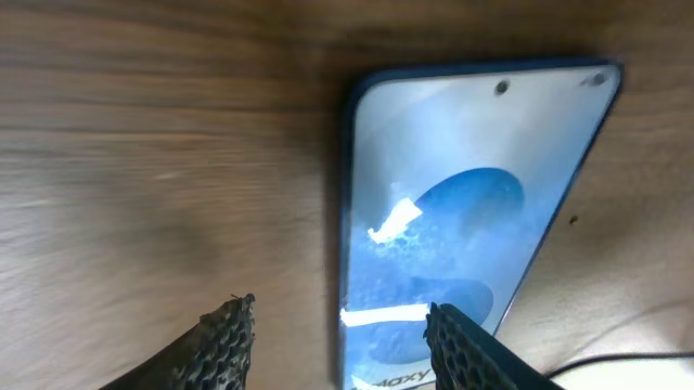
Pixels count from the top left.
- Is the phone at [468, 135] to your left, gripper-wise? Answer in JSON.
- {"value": false}
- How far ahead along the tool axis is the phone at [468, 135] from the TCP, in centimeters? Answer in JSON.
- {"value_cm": 1.6}
